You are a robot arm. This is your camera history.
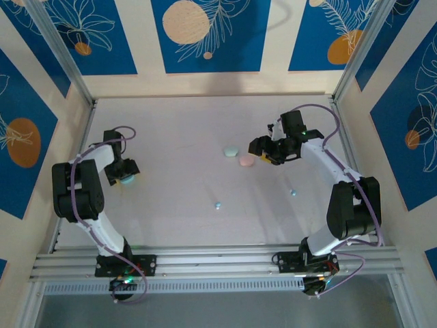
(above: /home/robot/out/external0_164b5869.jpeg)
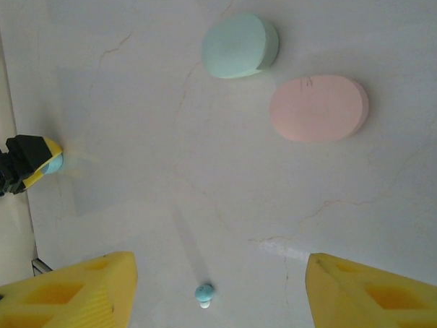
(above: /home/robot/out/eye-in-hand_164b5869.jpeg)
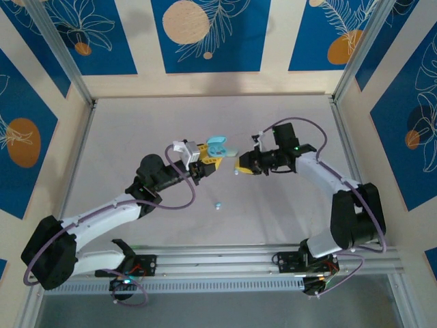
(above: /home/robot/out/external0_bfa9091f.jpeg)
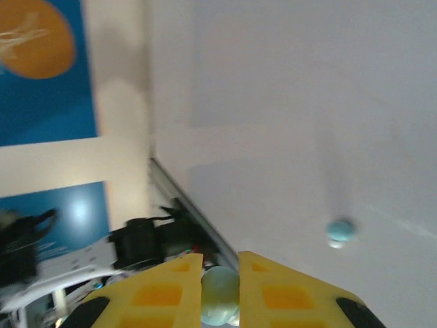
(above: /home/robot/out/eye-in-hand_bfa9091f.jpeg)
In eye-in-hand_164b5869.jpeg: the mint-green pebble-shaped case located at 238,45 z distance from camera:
20 centimeters
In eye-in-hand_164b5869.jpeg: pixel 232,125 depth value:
24 centimeters
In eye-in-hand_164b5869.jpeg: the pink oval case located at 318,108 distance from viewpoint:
17 centimeters
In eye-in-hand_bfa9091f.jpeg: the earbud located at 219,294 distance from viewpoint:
8 centimeters
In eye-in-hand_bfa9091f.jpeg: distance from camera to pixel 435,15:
16 centimeters
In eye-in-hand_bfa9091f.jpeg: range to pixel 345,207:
24 centimeters
